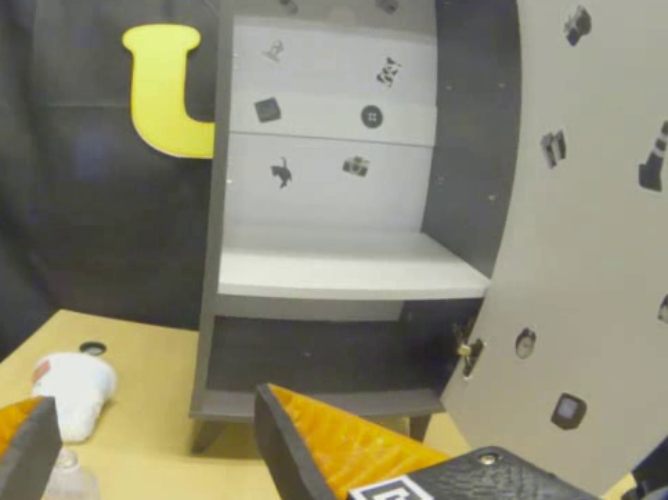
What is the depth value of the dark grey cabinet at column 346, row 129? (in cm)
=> 75.7 cm.
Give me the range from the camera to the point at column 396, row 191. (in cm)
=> 81.9 cm.
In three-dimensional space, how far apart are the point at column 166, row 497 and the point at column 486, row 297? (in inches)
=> 20.7 in.
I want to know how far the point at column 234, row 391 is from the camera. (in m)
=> 0.608 m.
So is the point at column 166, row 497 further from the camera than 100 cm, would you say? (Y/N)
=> N.
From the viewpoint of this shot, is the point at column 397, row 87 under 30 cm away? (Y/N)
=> N.
